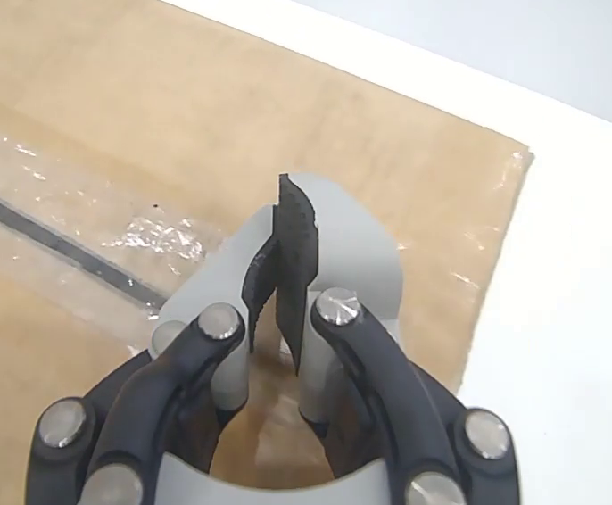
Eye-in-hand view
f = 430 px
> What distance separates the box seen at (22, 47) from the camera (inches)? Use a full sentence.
In camera coordinates, the box seen at (22, 47) has a depth of 6.9 inches.
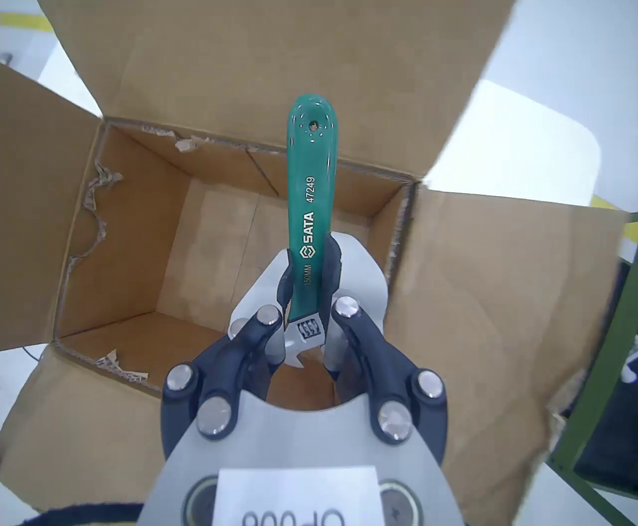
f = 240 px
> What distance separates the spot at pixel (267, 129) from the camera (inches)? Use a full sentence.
In camera coordinates, the spot at pixel (267, 129) has a depth of 8.1 inches.
